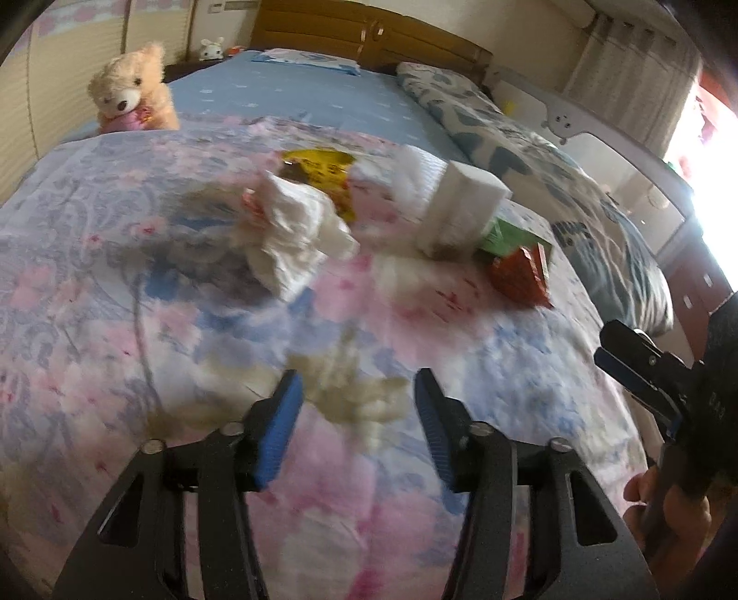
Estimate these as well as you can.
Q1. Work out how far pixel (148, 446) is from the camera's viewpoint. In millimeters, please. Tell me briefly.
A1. Maybe 63 millimeters.

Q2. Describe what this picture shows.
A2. Black gripper jaws reach over a bed with flower-patterned bedding, where a crumpled tissue, some wrappers and a white block-shaped object lie, with a teddy bear and a wooden headboard in the background.

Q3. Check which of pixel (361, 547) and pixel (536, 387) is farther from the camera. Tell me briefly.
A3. Pixel (536, 387) is more distant.

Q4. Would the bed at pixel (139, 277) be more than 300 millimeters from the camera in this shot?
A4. Nope.

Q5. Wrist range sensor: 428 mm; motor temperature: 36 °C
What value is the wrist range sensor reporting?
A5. 428 mm

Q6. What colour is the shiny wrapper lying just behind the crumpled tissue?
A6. Yellow

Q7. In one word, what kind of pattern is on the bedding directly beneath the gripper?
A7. Floral

